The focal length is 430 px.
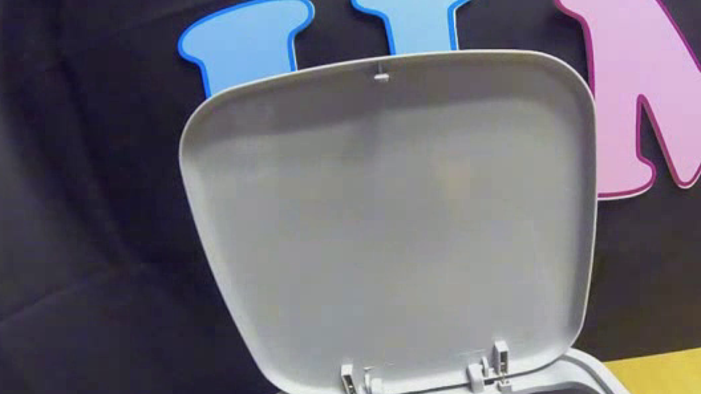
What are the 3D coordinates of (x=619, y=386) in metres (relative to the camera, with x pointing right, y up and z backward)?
(0.156, -0.123, -0.189)

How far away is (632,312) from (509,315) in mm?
453

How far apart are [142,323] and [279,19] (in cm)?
57.1

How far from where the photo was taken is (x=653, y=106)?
40.0cm

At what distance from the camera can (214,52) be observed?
1.597 feet

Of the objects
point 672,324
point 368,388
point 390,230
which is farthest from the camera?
point 672,324

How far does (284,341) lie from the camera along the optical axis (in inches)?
8.76

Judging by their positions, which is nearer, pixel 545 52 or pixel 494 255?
pixel 494 255

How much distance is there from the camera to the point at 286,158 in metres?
0.192

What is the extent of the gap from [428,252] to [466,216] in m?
0.028

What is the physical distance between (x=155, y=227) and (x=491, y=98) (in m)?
0.551

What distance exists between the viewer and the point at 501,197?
0.194 m

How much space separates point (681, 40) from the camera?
365mm

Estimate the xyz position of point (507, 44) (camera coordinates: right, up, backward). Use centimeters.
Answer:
(16.1, 20.2, -42.8)

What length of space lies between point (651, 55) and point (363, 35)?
0.330 meters

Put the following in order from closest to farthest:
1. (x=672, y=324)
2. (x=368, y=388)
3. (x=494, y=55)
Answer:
(x=494, y=55) → (x=368, y=388) → (x=672, y=324)

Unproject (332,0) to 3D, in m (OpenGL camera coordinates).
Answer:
(-0.034, 0.263, -0.453)

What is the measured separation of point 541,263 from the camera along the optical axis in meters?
0.202

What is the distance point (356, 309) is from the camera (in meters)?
0.215

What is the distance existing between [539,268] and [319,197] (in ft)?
0.395

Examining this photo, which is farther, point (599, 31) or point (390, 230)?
point (599, 31)

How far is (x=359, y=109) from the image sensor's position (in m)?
0.185

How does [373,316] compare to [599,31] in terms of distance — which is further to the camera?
[599,31]
